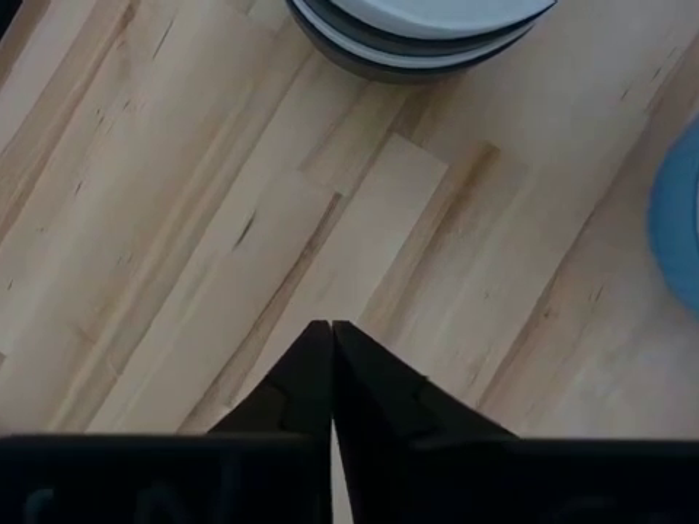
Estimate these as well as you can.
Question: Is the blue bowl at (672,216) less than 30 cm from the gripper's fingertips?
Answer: Yes.

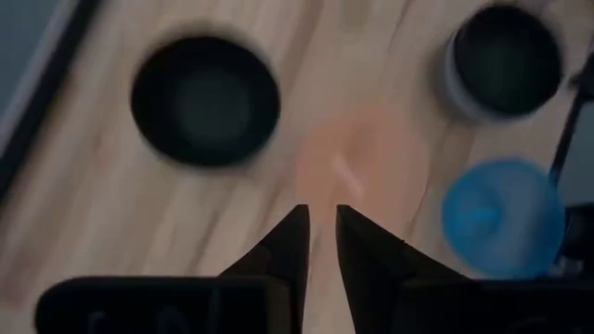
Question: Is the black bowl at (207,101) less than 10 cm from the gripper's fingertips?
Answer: No.

